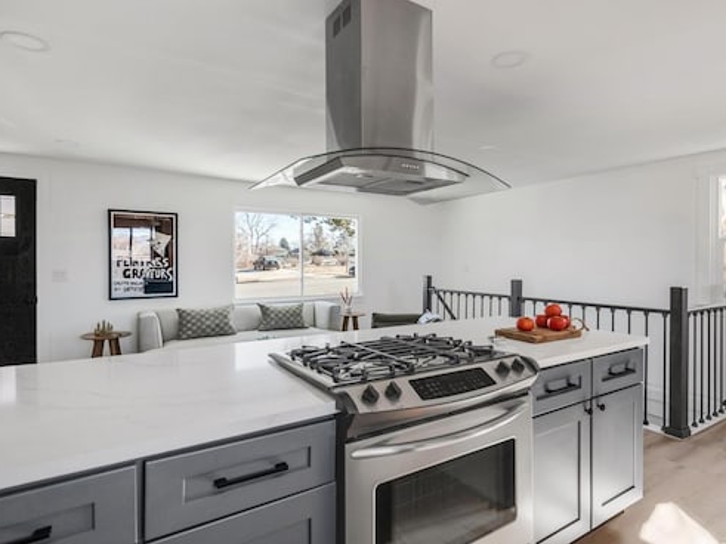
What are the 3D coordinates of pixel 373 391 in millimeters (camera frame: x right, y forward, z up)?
(31, 1275, -351)

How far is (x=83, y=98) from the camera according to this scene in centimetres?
296

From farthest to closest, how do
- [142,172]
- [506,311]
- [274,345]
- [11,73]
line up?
1. [506,311]
2. [142,172]
3. [11,73]
4. [274,345]

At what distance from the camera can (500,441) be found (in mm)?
1544

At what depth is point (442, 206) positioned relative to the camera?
738 cm

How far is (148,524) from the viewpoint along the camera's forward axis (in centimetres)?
99

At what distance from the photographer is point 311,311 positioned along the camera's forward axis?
19.5 ft

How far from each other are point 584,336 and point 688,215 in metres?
2.99

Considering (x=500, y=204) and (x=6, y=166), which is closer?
(x=6, y=166)

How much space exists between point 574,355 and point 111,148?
14.4 feet

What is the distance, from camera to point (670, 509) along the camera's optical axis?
232 cm

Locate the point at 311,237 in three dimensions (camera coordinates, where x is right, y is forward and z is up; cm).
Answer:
(-76, 637, 52)

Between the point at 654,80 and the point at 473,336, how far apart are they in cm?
193

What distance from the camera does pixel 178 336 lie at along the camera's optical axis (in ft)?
16.4

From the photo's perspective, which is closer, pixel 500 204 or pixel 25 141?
pixel 25 141

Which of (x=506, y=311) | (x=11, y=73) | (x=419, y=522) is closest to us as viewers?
(x=419, y=522)

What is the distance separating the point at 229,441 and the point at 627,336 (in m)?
2.20

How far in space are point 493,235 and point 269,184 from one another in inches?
196

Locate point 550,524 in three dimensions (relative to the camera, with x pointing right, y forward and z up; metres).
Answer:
(0.79, 1.81, -1.06)

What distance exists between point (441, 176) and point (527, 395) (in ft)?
3.14

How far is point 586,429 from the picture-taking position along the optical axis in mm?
1944

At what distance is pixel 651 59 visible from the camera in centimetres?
231

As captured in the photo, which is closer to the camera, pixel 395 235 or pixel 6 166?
pixel 6 166
